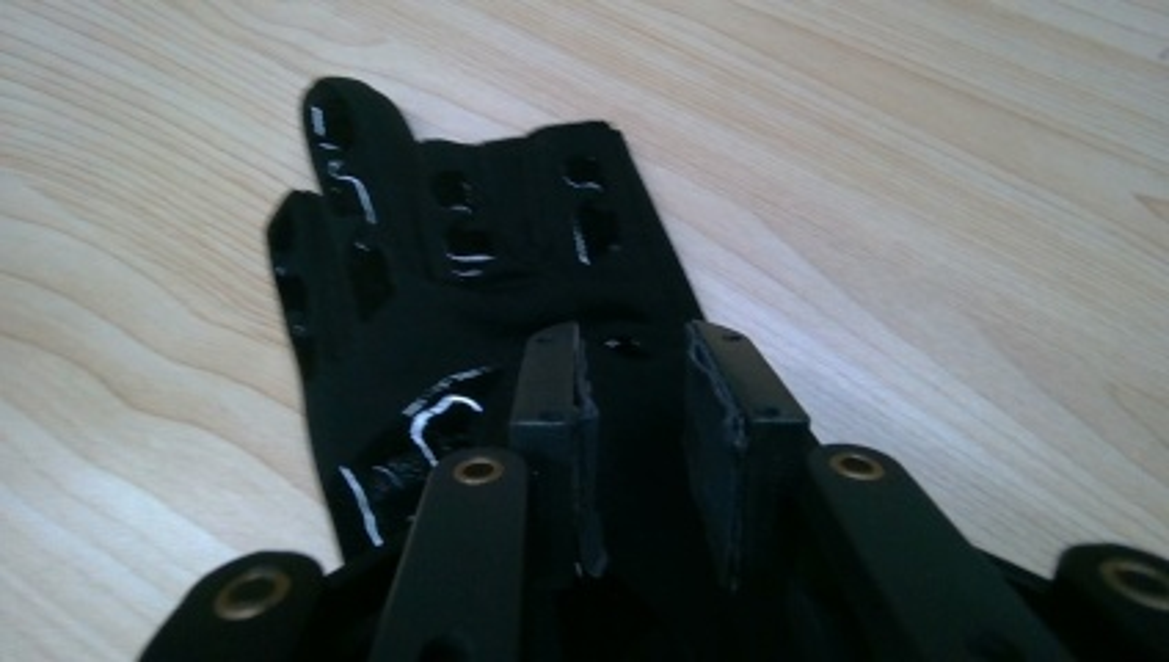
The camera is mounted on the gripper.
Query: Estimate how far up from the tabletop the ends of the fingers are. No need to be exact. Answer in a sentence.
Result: The drop is 4 cm.
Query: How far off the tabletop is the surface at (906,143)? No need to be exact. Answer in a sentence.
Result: It's 0 cm up.
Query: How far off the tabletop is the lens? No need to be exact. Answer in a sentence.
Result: The camera is at 15 cm.
